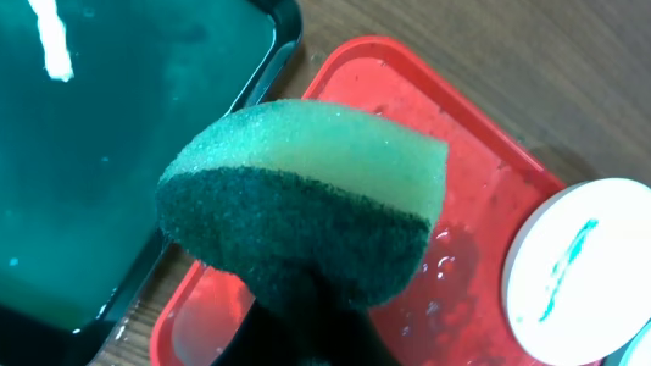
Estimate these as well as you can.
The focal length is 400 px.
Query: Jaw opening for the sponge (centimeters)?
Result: 5.2 cm
